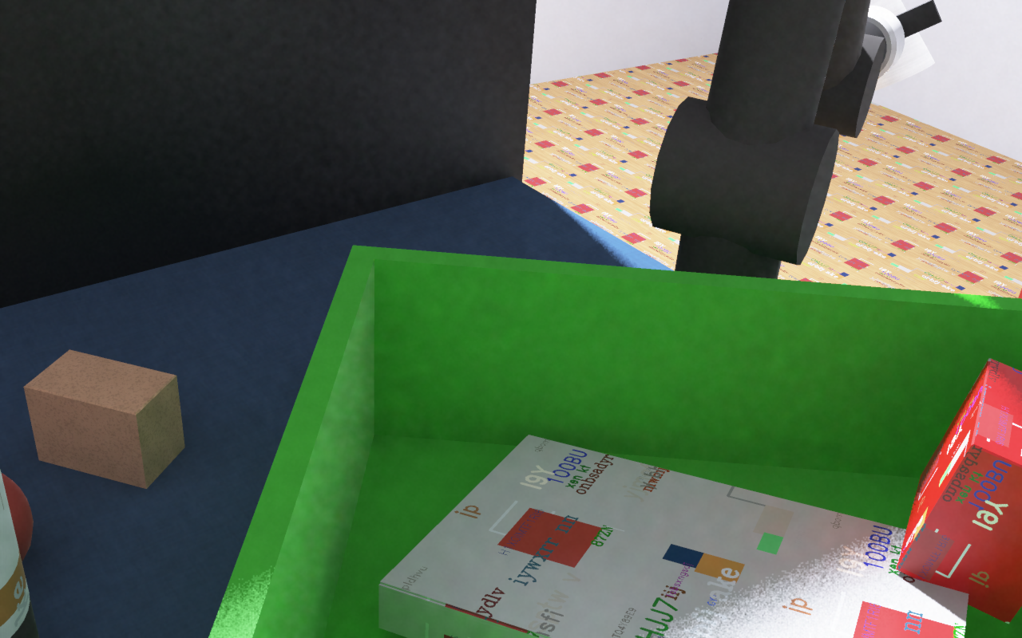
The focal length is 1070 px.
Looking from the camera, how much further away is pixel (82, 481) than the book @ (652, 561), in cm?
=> 9.3 centimetres
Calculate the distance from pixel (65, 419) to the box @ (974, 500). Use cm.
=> 44.9 centimetres
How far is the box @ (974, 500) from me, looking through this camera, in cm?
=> 45.3 centimetres
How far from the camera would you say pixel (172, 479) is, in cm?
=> 58.6 centimetres
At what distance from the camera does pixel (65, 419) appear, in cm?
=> 56.8 centimetres
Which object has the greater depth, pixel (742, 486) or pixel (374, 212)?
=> pixel (374, 212)
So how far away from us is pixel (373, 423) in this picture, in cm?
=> 61.9 centimetres
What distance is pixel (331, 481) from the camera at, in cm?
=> 48.3 centimetres
